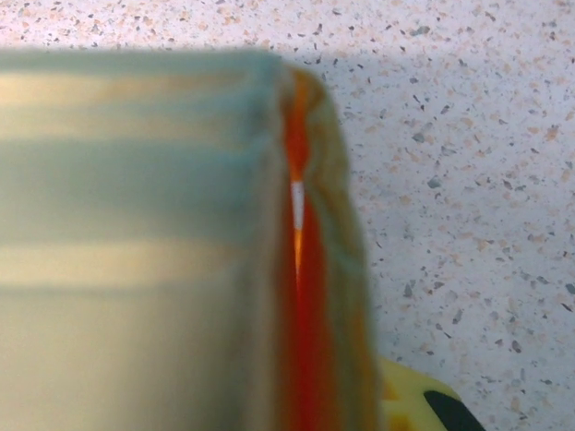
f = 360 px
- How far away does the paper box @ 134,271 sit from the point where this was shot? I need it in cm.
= 11.6
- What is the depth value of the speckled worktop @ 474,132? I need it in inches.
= 4.8
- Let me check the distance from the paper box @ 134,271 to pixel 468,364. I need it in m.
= 0.106
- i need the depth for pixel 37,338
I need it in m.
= 0.115
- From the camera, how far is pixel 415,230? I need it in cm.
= 11.7
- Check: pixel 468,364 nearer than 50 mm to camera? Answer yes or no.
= no
